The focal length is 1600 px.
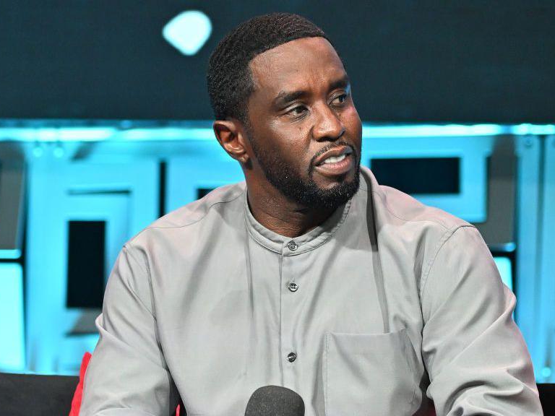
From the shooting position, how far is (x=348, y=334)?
350 cm

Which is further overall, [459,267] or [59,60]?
[59,60]

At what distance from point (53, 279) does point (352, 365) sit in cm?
295

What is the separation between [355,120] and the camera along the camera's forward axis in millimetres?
3541

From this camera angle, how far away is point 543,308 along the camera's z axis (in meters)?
6.04

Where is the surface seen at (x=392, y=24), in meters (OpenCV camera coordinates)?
(0.42, -0.67, 5.84)

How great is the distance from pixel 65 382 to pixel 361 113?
5.03 feet

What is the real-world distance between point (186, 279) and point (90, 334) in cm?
261

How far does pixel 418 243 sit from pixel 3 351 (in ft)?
10.4

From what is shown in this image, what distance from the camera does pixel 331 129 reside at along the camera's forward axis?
3.40 meters

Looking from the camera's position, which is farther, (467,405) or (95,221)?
(95,221)

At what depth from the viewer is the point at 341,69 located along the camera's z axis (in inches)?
140

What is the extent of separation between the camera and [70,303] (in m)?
6.29

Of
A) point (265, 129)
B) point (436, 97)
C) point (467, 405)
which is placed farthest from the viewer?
point (436, 97)

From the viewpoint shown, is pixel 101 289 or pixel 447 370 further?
pixel 101 289

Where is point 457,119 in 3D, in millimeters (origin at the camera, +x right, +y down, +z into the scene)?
(657, -324, 5846)

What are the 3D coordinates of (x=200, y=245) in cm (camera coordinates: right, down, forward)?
(-18, 9, 381)

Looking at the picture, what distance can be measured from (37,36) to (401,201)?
2.52 metres

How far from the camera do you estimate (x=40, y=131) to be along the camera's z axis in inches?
239

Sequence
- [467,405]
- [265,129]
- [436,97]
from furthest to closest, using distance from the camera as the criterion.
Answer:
[436,97] > [265,129] > [467,405]

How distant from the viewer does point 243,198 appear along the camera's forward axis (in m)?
4.03

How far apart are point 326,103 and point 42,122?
266 cm

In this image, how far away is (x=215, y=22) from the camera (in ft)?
19.3
